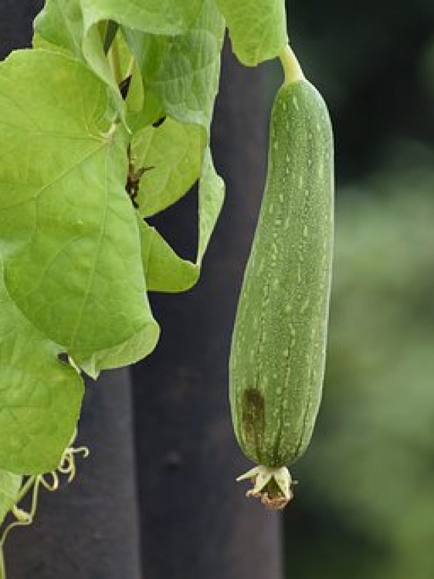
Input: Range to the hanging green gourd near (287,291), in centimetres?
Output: Approximately 101.6 cm.
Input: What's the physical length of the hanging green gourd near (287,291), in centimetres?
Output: Approximately 20.0 cm.
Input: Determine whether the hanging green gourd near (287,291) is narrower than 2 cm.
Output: No.
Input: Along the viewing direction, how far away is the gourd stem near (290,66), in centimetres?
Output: Approximately 103.0 cm.
